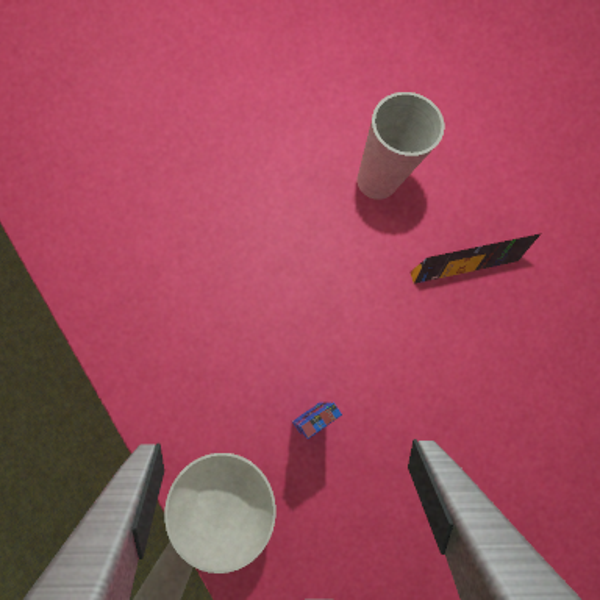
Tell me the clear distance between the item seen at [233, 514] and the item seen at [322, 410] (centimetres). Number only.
4.9
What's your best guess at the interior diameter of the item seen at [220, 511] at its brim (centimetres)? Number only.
9.3
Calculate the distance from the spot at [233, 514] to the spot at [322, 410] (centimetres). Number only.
15.2
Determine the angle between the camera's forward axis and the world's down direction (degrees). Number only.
14
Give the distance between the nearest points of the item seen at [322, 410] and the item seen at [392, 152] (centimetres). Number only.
23.4
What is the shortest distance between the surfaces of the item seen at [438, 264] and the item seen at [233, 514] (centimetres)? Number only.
26.0
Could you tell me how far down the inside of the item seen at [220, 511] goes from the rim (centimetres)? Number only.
4.5
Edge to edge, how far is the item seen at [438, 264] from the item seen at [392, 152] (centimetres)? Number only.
8.8
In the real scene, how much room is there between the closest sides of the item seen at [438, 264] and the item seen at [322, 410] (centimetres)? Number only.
17.0
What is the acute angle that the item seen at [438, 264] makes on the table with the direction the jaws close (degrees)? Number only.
12
